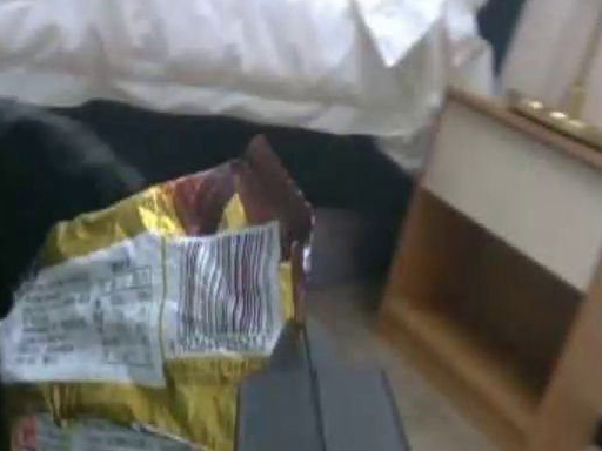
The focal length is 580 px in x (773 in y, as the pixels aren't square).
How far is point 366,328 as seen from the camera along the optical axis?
1.320 metres

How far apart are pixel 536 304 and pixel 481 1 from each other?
0.532 m

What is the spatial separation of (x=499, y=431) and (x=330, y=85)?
0.583 m

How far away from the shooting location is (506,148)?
110.2 cm

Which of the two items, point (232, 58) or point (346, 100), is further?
point (346, 100)

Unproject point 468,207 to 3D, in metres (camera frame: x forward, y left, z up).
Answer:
(1.153, -0.323, 0.024)

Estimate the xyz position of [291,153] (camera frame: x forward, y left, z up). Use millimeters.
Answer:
(1086, 21, 98)

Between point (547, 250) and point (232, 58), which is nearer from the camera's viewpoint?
point (232, 58)

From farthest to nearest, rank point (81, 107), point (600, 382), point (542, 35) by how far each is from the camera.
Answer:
point (542, 35) > point (600, 382) > point (81, 107)

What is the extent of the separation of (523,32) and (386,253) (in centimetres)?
52.3

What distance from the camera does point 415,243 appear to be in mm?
1291

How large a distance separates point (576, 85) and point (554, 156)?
7.40 inches

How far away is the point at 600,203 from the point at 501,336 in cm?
44.6

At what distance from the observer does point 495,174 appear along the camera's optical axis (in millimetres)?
1115

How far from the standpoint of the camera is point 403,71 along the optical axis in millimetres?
1076

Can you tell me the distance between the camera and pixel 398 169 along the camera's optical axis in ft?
4.186

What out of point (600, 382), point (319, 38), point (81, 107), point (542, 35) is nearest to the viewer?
point (81, 107)

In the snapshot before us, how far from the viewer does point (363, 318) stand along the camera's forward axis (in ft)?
4.420

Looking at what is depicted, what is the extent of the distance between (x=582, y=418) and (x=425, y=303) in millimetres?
370

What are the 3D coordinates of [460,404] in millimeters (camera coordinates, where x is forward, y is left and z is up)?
(1168, -319, -273)

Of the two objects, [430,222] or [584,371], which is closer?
[584,371]

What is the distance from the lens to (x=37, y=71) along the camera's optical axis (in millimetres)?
730

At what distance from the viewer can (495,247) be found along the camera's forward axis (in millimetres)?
1413
